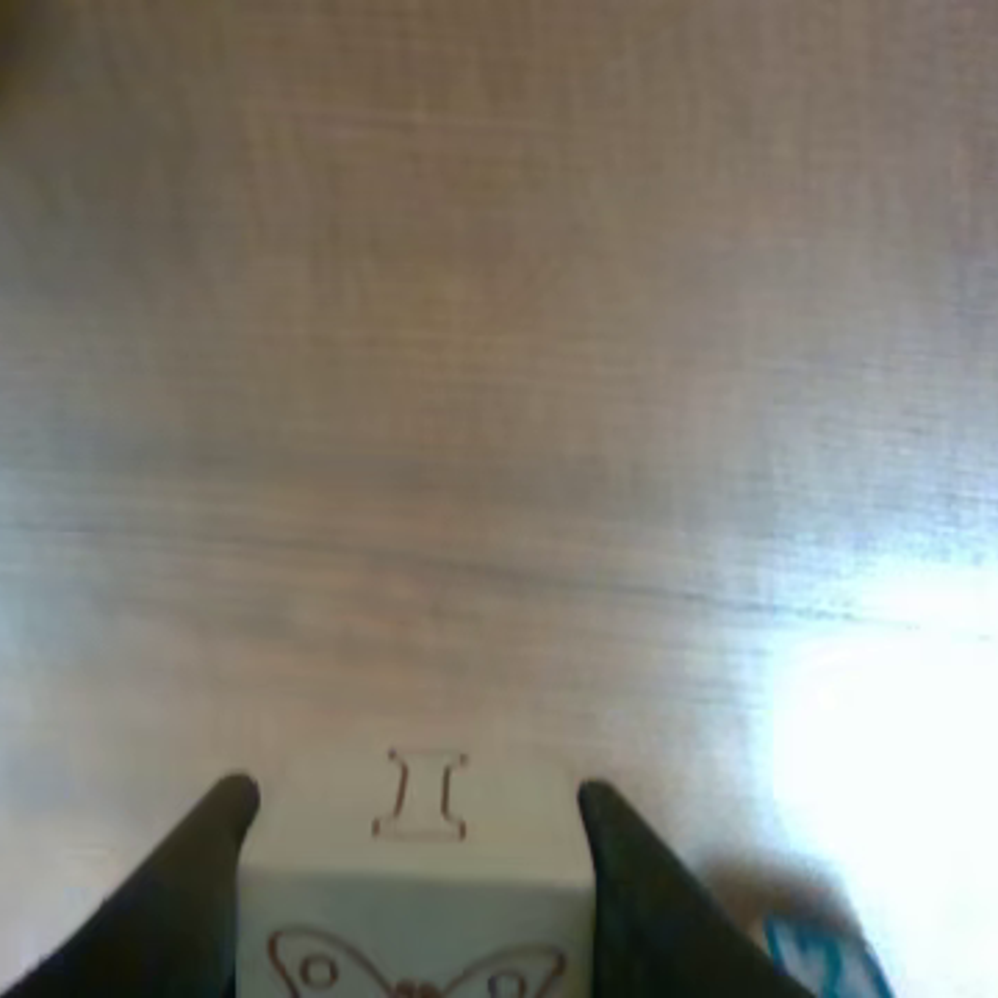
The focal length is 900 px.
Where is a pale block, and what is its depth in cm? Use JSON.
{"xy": [414, 858], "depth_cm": 7.4}
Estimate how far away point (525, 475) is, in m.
0.175
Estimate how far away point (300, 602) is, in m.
0.189
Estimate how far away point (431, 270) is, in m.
0.162
